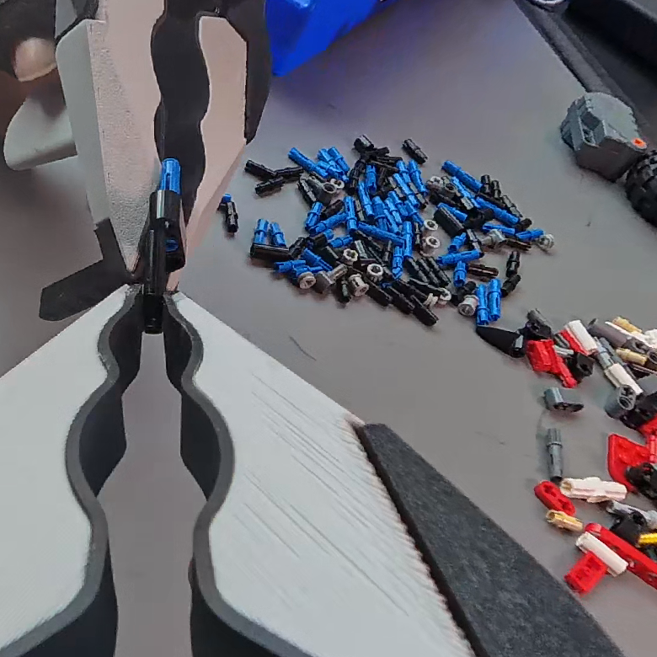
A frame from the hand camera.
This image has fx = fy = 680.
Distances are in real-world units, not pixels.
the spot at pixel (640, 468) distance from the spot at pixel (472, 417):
67 mm.
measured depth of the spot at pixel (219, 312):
285 mm.
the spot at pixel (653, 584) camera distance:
288 mm.
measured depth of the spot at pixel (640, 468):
311 mm.
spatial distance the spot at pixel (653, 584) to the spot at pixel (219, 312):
194 mm.
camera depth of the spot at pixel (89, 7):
165 mm.
